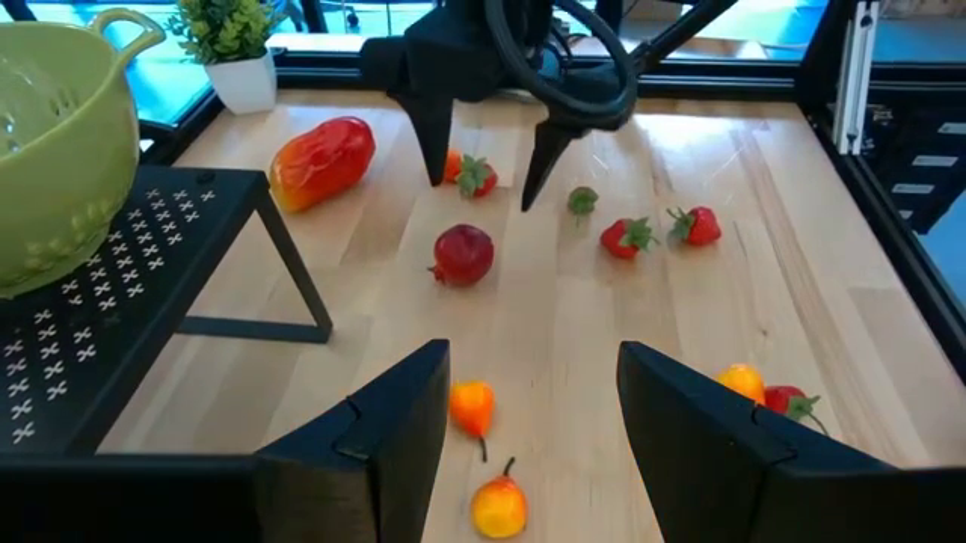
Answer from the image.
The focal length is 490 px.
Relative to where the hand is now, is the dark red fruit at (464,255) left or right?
Left

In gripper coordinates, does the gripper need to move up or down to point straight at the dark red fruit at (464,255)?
Down

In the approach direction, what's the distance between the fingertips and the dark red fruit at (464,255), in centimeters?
26.9cm

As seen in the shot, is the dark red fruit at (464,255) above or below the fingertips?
Above

